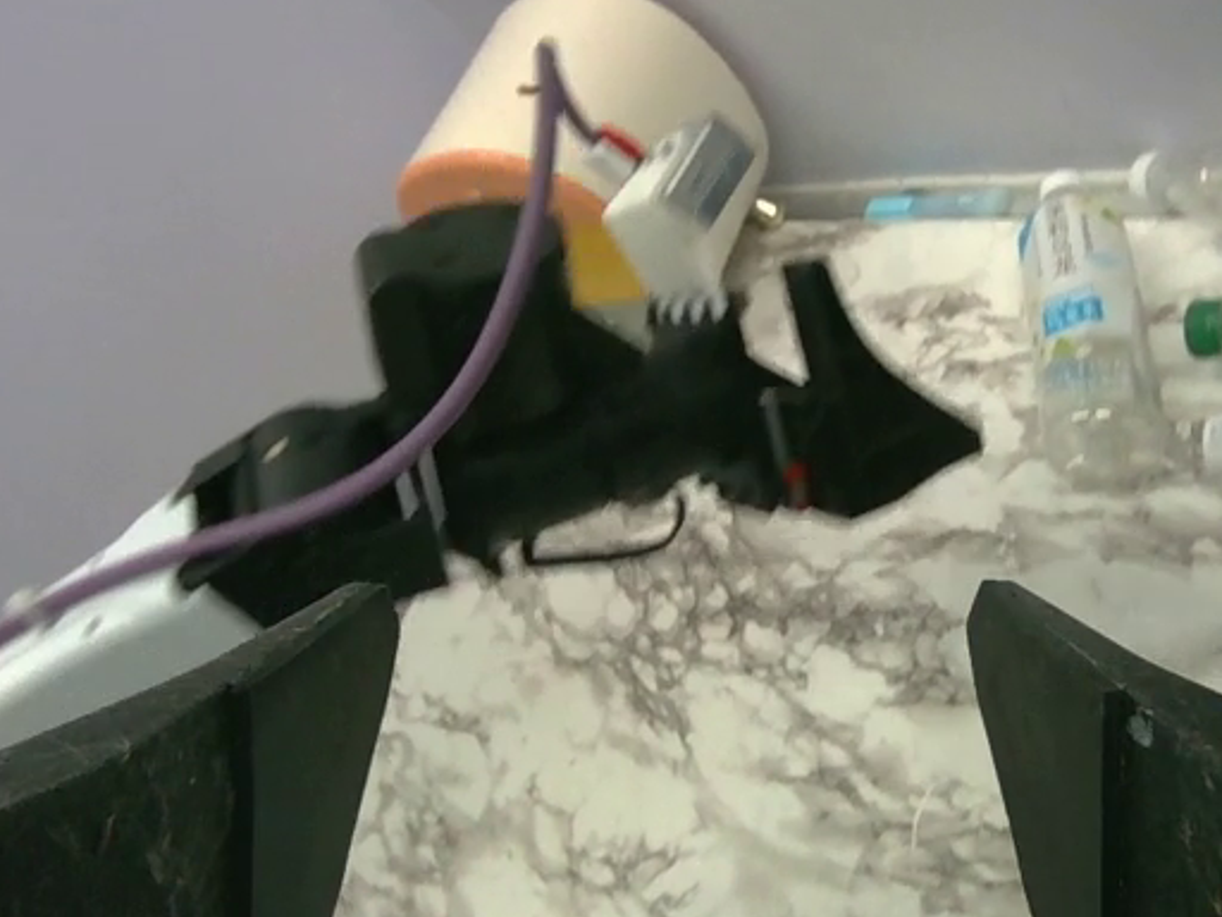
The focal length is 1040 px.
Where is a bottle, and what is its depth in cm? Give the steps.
Location: (1106, 433)
Opposite edges: (1034, 341), (1143, 317)
Span in pixels = sqrt((1143 - 1034)**2 + (341 - 317)**2) = 112 px
Real span ~ 5.9 cm
Distance = focal length * real span / span in pixels = 1040 * 5.9 / 112 = 54.8 cm
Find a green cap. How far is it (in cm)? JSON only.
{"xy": [1211, 314], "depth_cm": 54.4}
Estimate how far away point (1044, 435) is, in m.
0.577
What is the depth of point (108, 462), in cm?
77.3
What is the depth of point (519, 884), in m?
0.688
